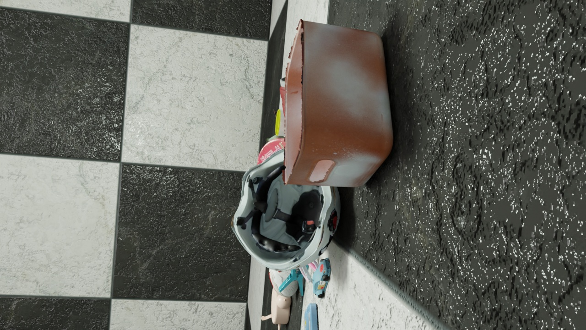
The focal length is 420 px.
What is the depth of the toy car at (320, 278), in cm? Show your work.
Endpoints: (326, 258), (319, 297)
Actual span ≈ 9.6 cm
Span in pixels = √((326 − 319)² + (297 − 258)²) = 40 px
Distance = focal length × actual span ÷ span in pixels = 420 × 9.6 ÷ 40 = 100.8 cm
